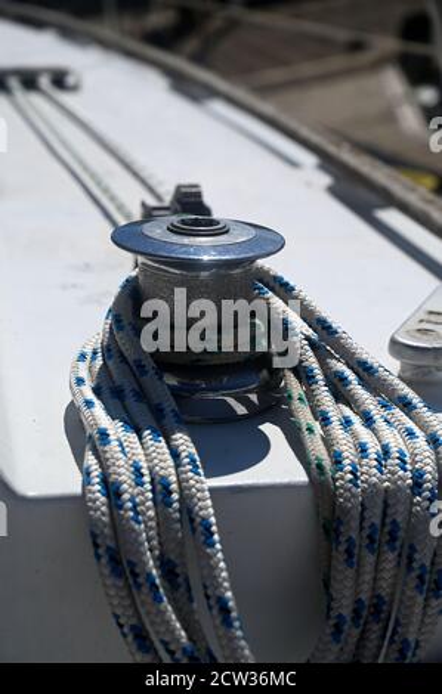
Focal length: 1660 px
The range from the camera to the metal winch drum located at (218, 282) is 1.057 meters.
The physical length of the metal winch drum located at (218, 282) comes to roughly 0.135 meters.
